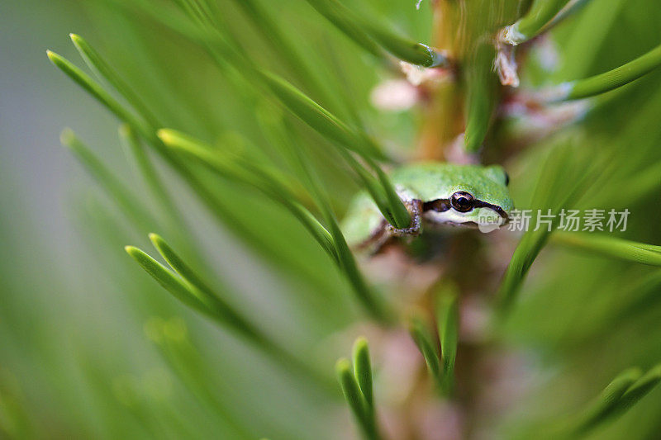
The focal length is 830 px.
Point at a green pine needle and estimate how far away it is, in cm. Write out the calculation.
Location: (448, 335)
Edge pixels: (447, 289), (448, 393)
Span in the image = sqrt((448 - 447)**2 + (393 - 289)**2) = 104 px
Physical span ~ 1.6 cm
Depth = focal length * physical span / span in the image = 830 * 1.6 / 104 = 12.8 cm
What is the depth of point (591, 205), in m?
0.161
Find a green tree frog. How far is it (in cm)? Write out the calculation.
Location: (433, 201)
Edge pixels: (342, 223), (507, 183)
Span in the image = sqrt((507 - 342)**2 + (223 - 183)**2) = 170 px
Physical span ~ 3.1 cm
Depth = focal length * physical span / span in the image = 830 * 3.1 / 170 = 15.1 cm
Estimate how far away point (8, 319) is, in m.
0.188
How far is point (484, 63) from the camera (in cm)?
13.0
